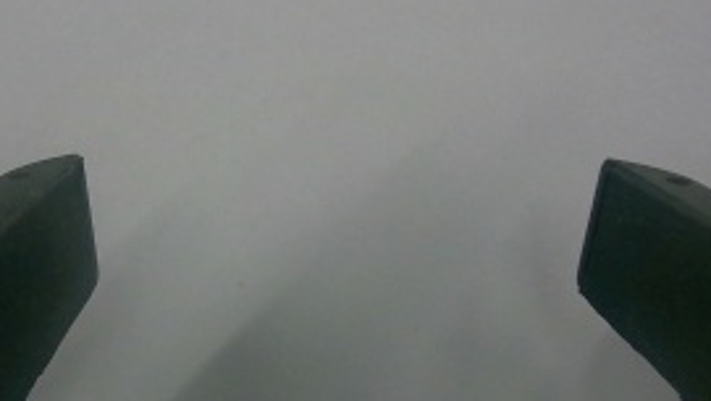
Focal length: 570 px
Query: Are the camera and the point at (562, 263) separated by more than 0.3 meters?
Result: No
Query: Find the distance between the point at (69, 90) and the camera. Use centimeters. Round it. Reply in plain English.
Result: In this image, the depth of the point at (69, 90) is roughly 17 centimeters.
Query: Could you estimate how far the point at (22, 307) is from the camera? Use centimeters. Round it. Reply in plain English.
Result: Seen from the camera, the point at (22, 307) lies at a depth of 7 centimeters.
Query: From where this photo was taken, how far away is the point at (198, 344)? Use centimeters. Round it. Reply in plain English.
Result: The camera is separated from the point at (198, 344) by 12 centimeters.
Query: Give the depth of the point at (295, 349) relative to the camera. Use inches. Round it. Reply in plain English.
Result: In camera coordinates, the point at (295, 349) has a depth of 5 inches.
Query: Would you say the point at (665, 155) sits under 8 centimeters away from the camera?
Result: No
